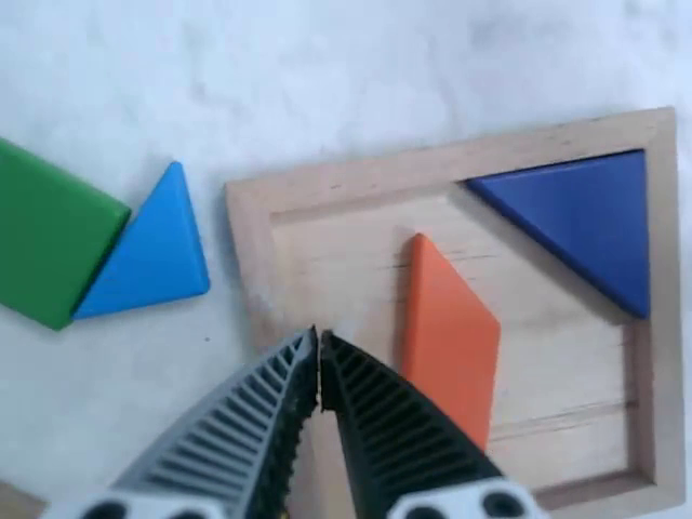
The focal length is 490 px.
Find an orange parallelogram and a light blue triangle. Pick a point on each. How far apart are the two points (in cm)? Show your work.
Orange parallelogram: pixel (450, 336), depth ≈ 13.9 cm
Light blue triangle: pixel (151, 254), depth ≈ 12.3 cm
Difference in the image plane ≈ 8.2 cm
Depth difference = 13.9 - 12.3 = 1.6 cm
Total distance = sqrt(difference in the image plane^2 + depth difference^2) = sqrt(8.2^2 + 1.6^2) = 8.4 cm
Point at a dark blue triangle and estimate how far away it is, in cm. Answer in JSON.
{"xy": [584, 223], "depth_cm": 13.6}
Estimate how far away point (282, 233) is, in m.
0.134
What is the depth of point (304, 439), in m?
0.142
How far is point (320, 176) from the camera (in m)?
0.130
